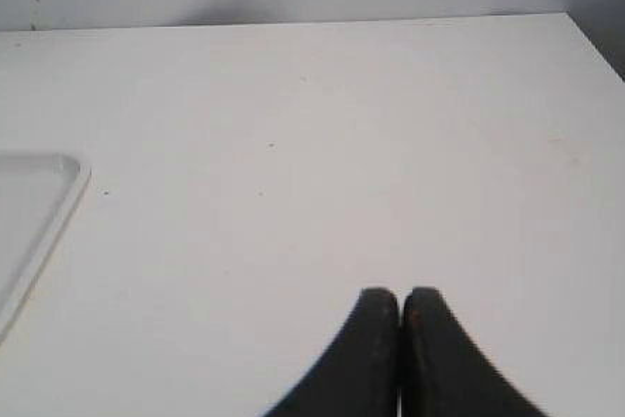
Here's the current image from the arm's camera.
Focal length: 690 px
depth from camera for the tray near column 6, row 202
I need it in centimetres. A rough figure will do.

About 45 centimetres.

Does the tray near column 6, row 202 lie left or right of the jaws?

Left.

